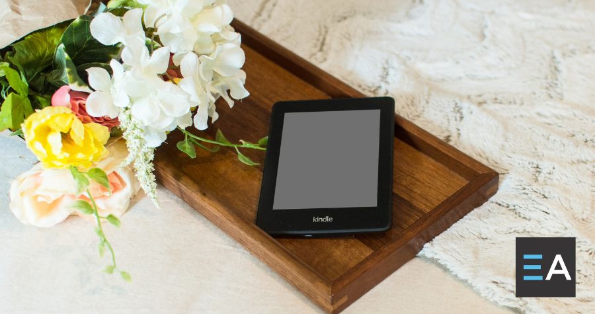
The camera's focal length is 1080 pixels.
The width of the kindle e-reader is 13 cm.
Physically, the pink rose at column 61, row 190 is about 12 cm in length.
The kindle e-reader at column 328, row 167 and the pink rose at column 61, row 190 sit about 24 cm from each other.
